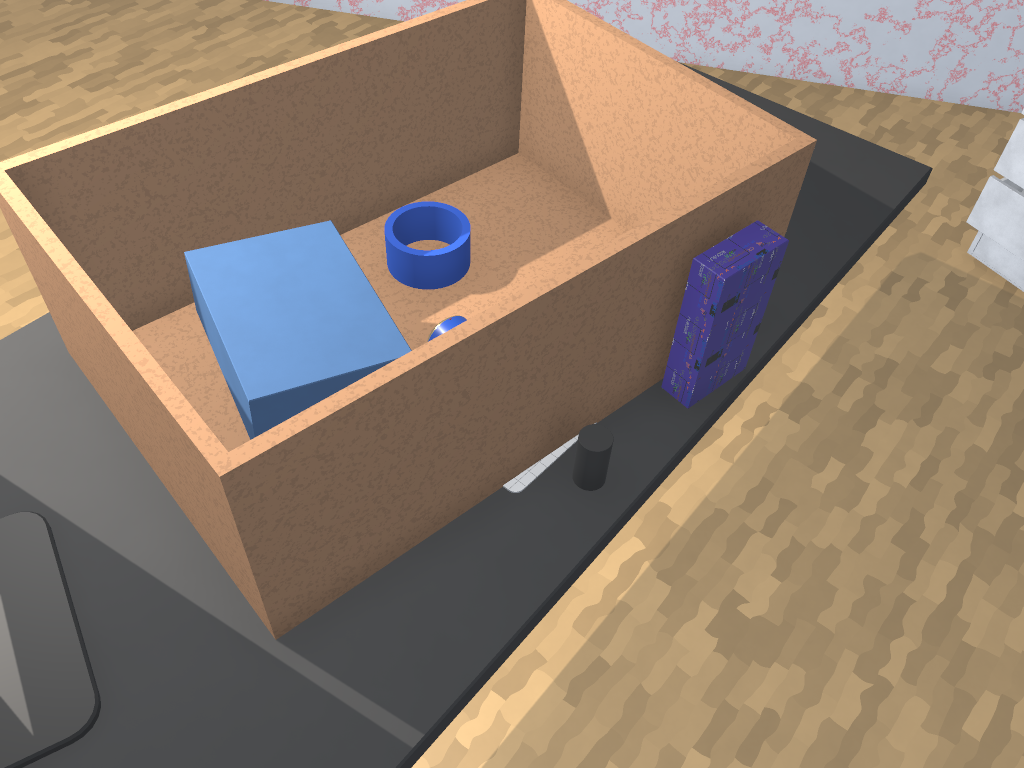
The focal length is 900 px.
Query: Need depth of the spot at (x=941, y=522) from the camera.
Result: 1.867 metres
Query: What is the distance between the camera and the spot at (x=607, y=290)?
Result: 0.732 metres
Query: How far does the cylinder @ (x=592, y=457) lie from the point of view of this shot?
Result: 0.784 metres
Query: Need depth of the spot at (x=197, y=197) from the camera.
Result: 0.884 metres
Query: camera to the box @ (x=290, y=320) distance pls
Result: 0.769 metres
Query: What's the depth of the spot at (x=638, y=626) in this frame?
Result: 1.685 metres
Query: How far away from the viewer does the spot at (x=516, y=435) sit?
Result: 0.778 metres
